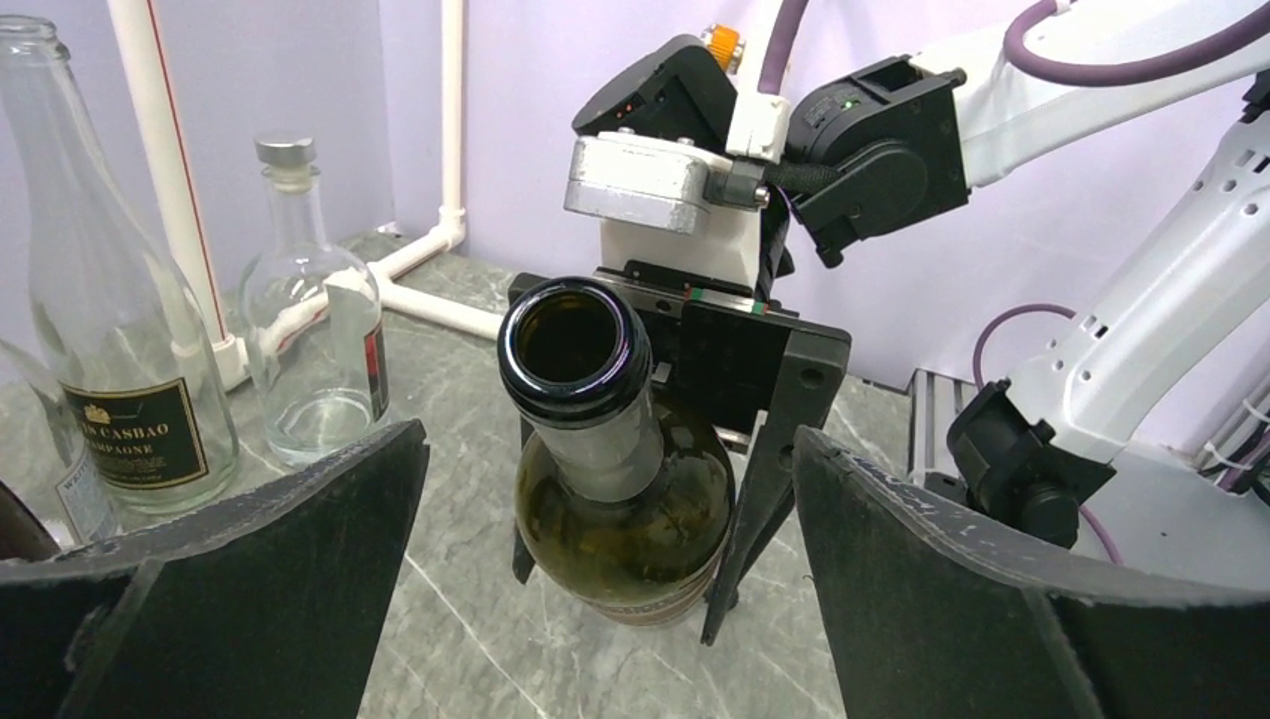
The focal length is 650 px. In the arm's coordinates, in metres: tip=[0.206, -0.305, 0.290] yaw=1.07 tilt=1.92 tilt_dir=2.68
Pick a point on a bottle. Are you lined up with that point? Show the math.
Bottle: at (623, 475)
Where the gripper would land if it went straight down: (606, 439)
Error right in the picture ≈ 0.005 m
Error up in the picture ≈ 0.003 m
Picture right, in the arm's axes = (cos(yaw), sin(yaw)) = (cos(1.07), sin(1.07)) = (0.480, 0.877)
Picture up, in the arm's axes = (-sin(yaw), cos(yaw)) = (-0.877, 0.480)
Move = error right × picture right + error up × picture up = 0.005 × (0.480, 0.877) + 0.003 × (-0.877, 0.480) = (0.000, 0.006) m
Target = tip + move = (0.206, -0.305) + (0.000, 0.006) = (0.206, -0.299) m
Distance to move = √(0.000² + 0.006²) = 0.006 m
Lined up (within 0.02 m)? 0.006 < 0.02, so yes
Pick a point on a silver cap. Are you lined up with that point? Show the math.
Silver cap: at (283, 149)
Where the gripper would land if it went straight down: (606, 439)
Error right in the picture ≈ -0.203 m
Error up in the picture ≈ 0.273 m
Picture right, in the arm's axes = (cos(yaw), sin(yaw)) = (cos(1.07), sin(1.07)) = (0.480, 0.877)
Picture up, in the arm's axes = (-sin(yaw), cos(yaw)) = (-0.877, 0.480)
Move = error right × picture right + error up × picture up = -0.203 × (0.480, 0.877) + 0.273 × (-0.877, 0.480) = (-0.337, -0.047) m
Target = tip + move = (0.206, -0.305) + (-0.337, -0.047) = (-0.131, -0.352) m
Distance to move = √((-0.337)² + (-0.047)²) = 0.340 m
Lined up (within 0.02 m)? 0.340 ≥ 0.02, so no
